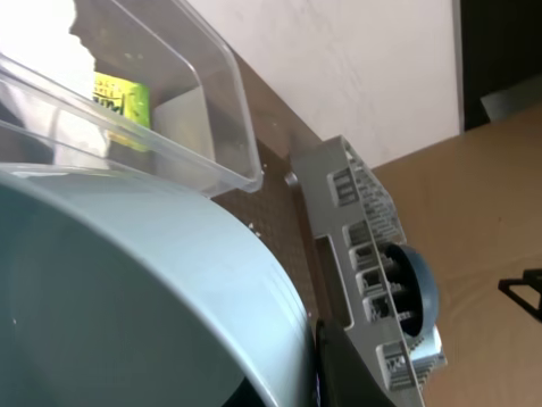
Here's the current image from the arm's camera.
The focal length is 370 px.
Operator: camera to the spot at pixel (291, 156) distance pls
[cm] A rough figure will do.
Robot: 67 cm
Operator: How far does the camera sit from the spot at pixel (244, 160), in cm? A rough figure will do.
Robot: 27 cm
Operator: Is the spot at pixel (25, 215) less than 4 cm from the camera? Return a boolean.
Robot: False
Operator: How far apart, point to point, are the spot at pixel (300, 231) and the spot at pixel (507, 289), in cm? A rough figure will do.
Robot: 31 cm
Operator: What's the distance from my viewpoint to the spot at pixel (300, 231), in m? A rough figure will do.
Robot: 0.57 m
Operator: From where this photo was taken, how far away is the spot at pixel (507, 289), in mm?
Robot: 494 mm
